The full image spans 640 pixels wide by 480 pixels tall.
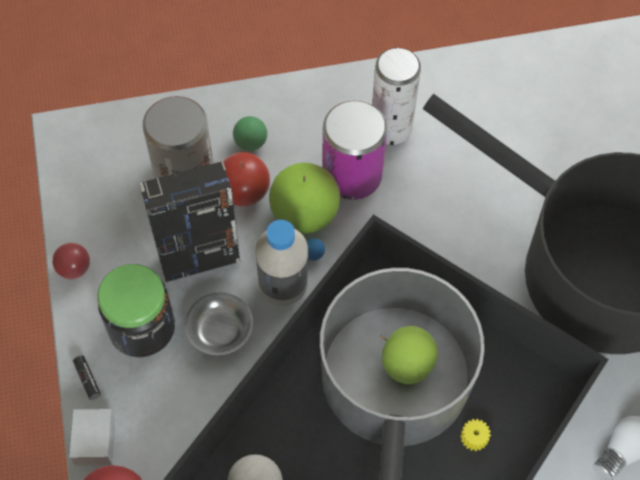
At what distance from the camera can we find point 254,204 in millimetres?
1335

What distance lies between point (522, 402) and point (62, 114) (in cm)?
66.6

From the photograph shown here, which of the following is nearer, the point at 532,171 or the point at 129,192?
the point at 532,171

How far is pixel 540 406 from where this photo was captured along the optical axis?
1216 mm

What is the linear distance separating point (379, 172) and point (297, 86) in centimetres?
18.7

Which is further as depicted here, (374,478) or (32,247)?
(32,247)

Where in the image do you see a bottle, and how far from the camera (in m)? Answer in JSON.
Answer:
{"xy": [282, 264], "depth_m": 1.191}

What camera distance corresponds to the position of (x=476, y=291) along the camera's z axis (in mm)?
1220

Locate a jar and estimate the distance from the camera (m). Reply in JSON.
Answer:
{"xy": [136, 310], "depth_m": 1.164}

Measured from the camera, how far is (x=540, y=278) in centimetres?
122.4

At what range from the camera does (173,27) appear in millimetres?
2392

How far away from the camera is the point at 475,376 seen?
1.13 metres

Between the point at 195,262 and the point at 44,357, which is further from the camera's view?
the point at 44,357

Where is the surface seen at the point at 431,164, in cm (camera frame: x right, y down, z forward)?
(13.7, -9.3, 136.4)

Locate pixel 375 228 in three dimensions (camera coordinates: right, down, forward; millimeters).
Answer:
(63, -13, 1255)

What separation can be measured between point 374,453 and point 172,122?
43.3cm

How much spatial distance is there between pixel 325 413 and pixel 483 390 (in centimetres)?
17.7

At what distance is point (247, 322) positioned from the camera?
124.9cm

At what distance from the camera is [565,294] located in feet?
3.88
